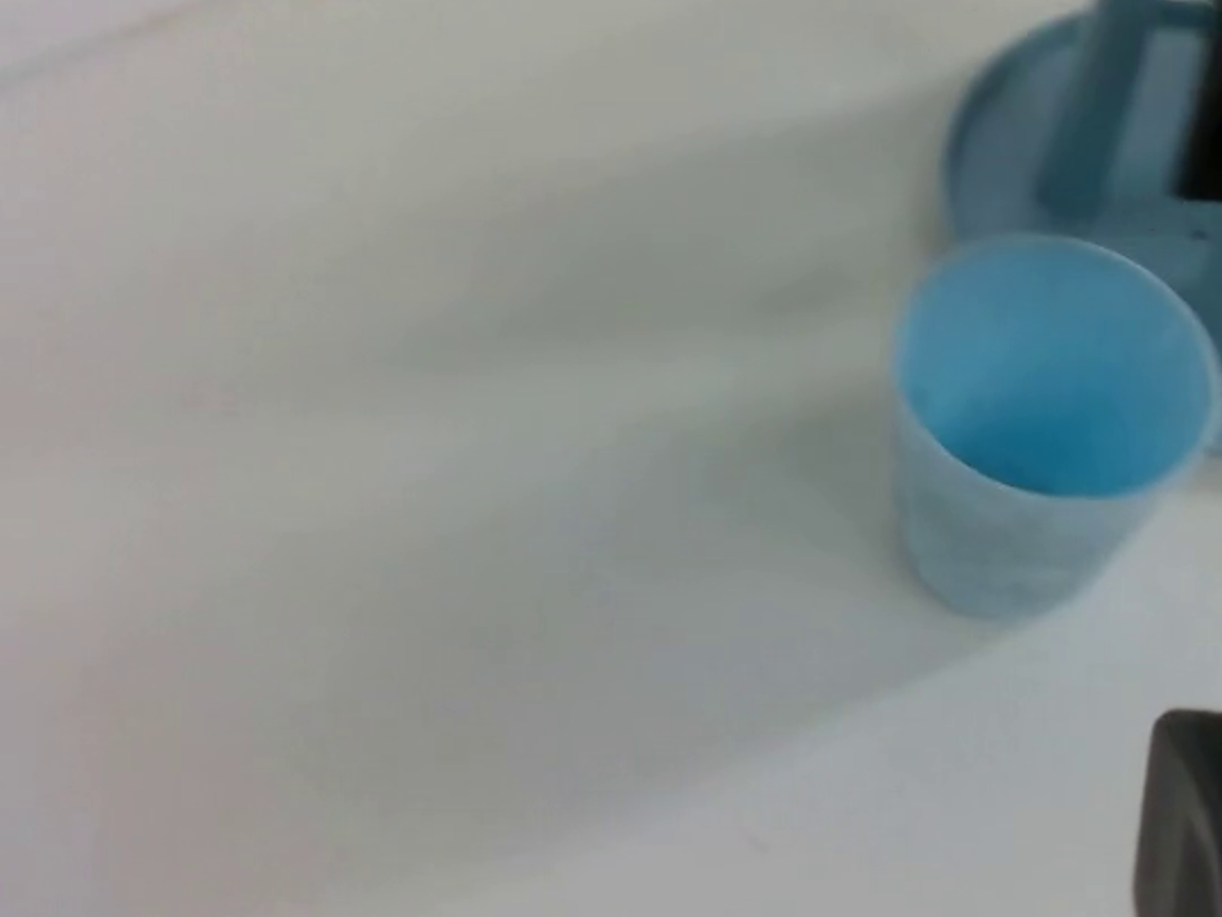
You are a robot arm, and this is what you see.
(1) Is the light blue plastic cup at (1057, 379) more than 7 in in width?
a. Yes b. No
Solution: b.
